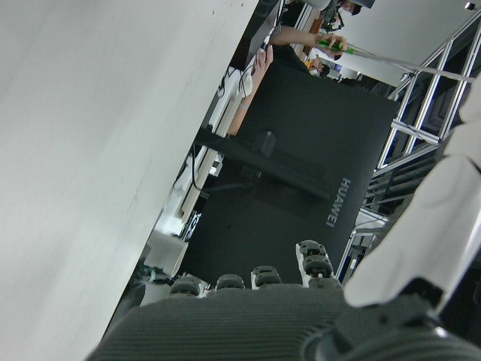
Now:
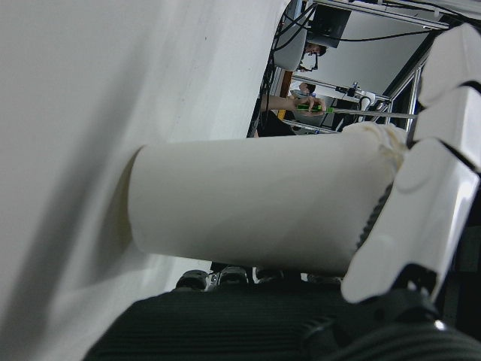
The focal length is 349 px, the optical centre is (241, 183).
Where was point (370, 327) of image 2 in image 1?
on the gripper
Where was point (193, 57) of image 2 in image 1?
out of view
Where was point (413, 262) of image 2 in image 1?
on the gripper
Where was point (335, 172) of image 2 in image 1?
out of view
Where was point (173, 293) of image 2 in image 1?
on the gripper
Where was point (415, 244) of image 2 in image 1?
on the gripper
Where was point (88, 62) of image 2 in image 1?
out of view
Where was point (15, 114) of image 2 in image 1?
out of view
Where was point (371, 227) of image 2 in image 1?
on the gripper
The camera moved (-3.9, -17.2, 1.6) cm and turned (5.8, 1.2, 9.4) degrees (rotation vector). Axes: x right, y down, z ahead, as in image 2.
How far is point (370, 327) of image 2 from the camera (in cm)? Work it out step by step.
Same point in image 1: it moves with the camera, so can't triangulate
Depth: about 7.5 cm
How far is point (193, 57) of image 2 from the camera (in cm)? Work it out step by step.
Same point in image 1: out of view, so can't triangulate
Depth: about 22.5 cm
